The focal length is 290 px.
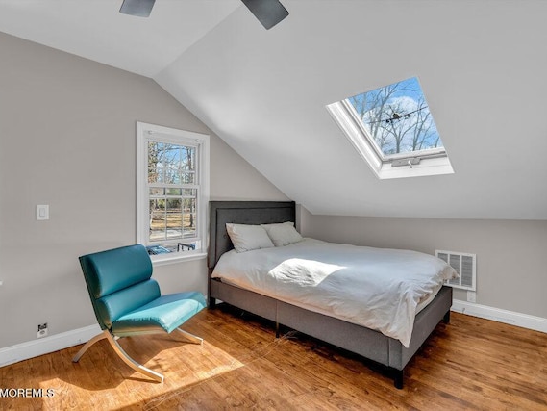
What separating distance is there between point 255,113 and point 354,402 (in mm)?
2535

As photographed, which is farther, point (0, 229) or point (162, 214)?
point (162, 214)

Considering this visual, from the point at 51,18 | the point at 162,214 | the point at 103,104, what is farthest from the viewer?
the point at 162,214

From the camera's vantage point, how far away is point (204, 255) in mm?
3451

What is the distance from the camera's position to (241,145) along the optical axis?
363 cm

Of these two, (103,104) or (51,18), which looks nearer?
(51,18)

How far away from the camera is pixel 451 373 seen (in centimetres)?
218

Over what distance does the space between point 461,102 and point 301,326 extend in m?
2.13

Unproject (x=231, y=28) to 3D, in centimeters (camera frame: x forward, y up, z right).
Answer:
(217, 131, -31)

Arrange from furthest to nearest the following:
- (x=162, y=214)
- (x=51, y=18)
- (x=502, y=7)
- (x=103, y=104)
(x=162, y=214), (x=103, y=104), (x=51, y=18), (x=502, y=7)

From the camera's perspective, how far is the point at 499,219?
123 inches

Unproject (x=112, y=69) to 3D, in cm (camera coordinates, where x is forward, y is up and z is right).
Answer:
(276, 129, -153)

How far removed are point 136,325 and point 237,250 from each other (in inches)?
59.9

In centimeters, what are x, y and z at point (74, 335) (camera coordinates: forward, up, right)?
(253, -114, -174)

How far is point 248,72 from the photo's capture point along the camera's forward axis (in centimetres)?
252

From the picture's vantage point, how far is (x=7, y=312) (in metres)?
2.22

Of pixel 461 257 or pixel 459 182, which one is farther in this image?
pixel 461 257

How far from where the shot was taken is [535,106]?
75.6 inches

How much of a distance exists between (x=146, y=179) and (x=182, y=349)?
167 centimetres

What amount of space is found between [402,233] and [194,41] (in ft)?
10.4

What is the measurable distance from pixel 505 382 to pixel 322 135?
2.37 m

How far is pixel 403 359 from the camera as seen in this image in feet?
6.56

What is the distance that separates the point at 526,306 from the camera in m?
2.99
